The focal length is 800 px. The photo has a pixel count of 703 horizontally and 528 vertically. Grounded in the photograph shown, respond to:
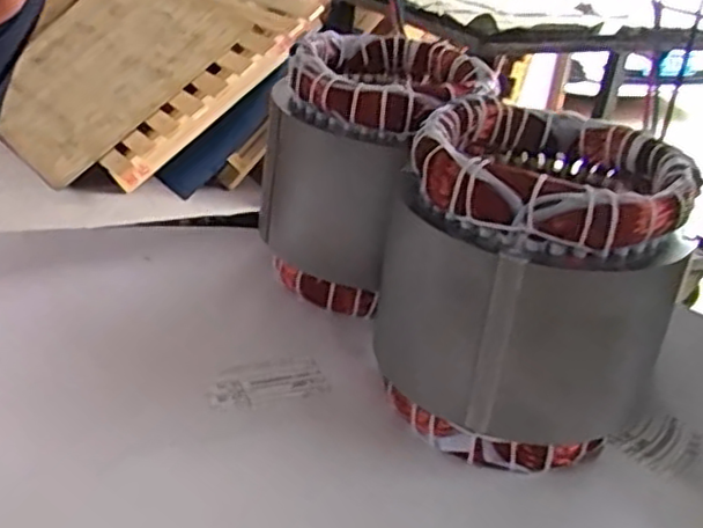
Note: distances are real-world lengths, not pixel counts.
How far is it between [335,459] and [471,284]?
13.1 cm

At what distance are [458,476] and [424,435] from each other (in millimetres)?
33

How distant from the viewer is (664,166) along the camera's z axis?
1.391 ft

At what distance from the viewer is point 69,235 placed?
0.58 metres

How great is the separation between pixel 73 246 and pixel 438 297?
30.8 cm

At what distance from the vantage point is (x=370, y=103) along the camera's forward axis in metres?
0.49

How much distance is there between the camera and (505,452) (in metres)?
0.43

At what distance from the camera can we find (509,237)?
1.250ft

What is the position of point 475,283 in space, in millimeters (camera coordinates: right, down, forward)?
(56, 9, 361)

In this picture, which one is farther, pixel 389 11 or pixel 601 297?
pixel 389 11

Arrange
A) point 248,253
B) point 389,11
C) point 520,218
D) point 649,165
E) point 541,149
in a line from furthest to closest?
point 389,11
point 248,253
point 541,149
point 649,165
point 520,218

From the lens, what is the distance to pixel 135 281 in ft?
1.84

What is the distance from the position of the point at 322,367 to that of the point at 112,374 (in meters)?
0.13

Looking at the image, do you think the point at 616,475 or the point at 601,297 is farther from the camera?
the point at 616,475

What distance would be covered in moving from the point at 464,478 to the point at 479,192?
15.3 cm

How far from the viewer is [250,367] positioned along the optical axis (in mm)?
488

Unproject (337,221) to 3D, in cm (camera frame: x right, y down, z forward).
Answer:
(-0.9, -2.8, 52.3)

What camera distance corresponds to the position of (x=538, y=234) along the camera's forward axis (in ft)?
1.23

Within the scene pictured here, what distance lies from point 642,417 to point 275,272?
0.27m

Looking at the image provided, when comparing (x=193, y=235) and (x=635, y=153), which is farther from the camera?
(x=193, y=235)

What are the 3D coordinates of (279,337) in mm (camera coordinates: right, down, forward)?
(-48, 49, 527)

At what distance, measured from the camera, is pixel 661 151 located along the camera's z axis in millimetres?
426

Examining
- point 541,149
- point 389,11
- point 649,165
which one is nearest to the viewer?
point 649,165
